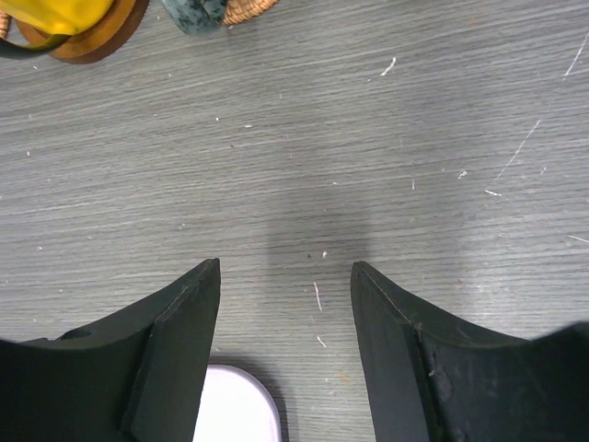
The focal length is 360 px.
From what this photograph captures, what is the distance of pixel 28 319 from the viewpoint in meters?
0.264

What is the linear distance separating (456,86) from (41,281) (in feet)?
0.990

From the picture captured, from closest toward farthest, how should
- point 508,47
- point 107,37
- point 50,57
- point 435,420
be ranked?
point 435,420
point 508,47
point 107,37
point 50,57

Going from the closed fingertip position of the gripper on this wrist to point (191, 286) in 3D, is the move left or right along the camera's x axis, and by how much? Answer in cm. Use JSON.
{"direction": "left", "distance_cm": 2.8}

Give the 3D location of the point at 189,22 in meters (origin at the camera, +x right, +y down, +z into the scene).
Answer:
(-0.045, -0.091, 0.161)

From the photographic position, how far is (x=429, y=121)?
0.647ft

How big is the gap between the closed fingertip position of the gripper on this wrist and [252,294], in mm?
79

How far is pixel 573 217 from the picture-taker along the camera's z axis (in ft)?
0.591

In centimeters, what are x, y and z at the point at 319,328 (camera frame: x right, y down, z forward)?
(1.8, 6.0, 21.1)

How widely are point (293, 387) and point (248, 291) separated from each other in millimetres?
63

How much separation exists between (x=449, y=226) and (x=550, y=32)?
0.361 feet

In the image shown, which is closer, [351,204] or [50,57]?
[351,204]

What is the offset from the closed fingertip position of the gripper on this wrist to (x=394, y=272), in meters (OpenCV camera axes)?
(0.061, 0.008, 0.052)

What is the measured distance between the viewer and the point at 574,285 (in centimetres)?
18.0

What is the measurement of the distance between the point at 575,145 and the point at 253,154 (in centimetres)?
17.1

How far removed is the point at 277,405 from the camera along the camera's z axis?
0.715ft

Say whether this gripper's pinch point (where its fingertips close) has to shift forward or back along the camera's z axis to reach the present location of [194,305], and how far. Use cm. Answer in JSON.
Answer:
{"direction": "back", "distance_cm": 3.8}

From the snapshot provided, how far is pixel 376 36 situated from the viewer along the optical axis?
204 mm

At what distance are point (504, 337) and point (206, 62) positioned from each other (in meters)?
0.223

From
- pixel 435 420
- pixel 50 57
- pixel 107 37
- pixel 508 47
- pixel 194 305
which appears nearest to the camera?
pixel 435 420

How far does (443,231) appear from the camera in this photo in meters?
0.195

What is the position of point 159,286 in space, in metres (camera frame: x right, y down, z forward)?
(-0.085, 0.041, 0.237)

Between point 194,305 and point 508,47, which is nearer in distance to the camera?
point 194,305

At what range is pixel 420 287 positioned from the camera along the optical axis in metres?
0.198

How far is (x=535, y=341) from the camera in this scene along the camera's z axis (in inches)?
1.63

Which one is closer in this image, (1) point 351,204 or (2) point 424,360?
(2) point 424,360

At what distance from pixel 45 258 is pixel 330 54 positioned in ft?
0.793
